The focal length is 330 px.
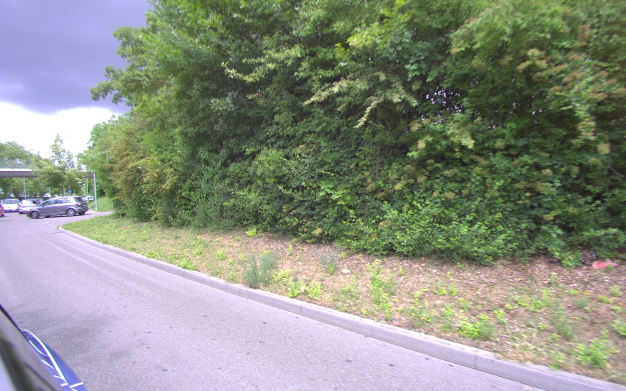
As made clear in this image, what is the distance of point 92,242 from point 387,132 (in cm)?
1003

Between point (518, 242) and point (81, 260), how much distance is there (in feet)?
29.5

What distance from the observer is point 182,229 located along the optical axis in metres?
10.5

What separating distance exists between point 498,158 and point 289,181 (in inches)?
155

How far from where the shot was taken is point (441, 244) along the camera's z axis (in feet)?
16.2

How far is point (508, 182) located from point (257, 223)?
6.01 metres

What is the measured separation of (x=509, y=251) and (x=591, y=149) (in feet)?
5.04

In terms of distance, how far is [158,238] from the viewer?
31.2 ft

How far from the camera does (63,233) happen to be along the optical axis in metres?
14.2

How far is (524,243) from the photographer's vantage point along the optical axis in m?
4.47

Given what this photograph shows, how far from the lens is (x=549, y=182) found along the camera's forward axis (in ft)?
13.4

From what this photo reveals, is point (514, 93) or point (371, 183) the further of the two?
point (371, 183)

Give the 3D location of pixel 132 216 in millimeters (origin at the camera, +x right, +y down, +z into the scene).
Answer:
(-7426, 925, 13792)

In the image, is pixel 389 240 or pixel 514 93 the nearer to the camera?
pixel 514 93

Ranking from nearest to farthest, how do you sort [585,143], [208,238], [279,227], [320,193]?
[585,143], [320,193], [279,227], [208,238]

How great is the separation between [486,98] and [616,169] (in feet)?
5.41

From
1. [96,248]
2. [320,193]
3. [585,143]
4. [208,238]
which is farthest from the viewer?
[96,248]

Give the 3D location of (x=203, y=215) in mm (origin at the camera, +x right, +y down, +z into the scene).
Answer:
(-3126, 614, 9712)

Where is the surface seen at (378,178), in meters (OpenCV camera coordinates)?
(1.25, -0.28, 5.75)

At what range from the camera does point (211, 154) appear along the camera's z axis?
30.8 ft

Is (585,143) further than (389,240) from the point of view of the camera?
No

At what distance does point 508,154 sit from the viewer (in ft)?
13.9

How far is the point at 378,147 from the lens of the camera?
5.49 meters
